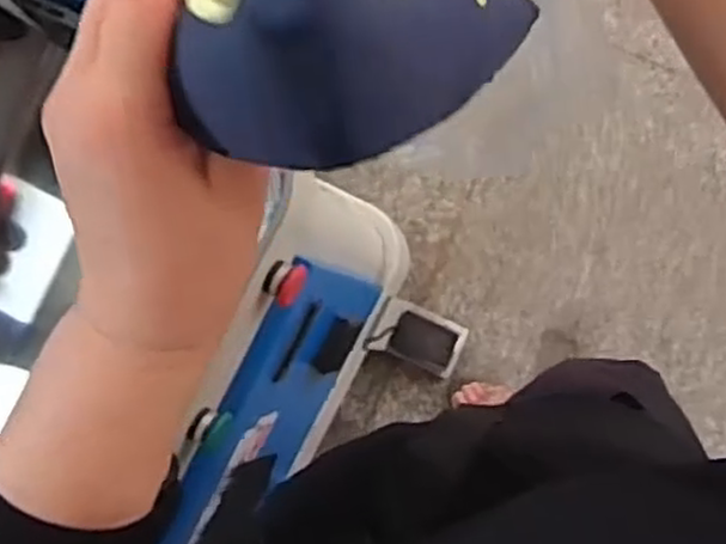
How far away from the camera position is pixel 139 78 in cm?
26.7

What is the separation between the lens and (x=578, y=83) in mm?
1365

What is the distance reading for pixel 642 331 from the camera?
1.384 meters

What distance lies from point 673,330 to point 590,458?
40.12 inches

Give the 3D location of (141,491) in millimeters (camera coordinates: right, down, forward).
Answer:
(-83, 83, 325)

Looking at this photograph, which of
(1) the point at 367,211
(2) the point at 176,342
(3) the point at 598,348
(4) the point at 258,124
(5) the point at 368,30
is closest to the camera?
(5) the point at 368,30

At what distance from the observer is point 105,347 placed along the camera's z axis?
12.02 inches

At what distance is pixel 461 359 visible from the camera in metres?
1.419

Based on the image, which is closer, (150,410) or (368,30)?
(368,30)

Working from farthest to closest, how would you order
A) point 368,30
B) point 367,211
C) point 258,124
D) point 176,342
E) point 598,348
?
point 598,348 → point 367,211 → point 176,342 → point 258,124 → point 368,30

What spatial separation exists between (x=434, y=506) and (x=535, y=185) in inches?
42.20

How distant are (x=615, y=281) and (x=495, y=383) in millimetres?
258

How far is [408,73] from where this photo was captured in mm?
257

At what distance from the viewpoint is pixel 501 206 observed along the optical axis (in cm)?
141.3

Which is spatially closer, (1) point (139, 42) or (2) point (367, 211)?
(1) point (139, 42)

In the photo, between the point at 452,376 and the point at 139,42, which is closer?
the point at 139,42

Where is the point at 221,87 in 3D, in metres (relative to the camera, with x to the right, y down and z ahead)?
(-0.042, -0.055, 0.266)

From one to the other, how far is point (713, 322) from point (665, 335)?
77 mm

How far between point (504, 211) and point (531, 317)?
0.593 feet

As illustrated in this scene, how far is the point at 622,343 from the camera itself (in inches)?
54.38

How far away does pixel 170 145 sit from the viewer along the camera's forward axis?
27.8 cm

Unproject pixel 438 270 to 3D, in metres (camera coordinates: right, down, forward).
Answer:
(0.128, -0.001, 1.439)

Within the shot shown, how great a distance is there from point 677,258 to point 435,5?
1206 millimetres
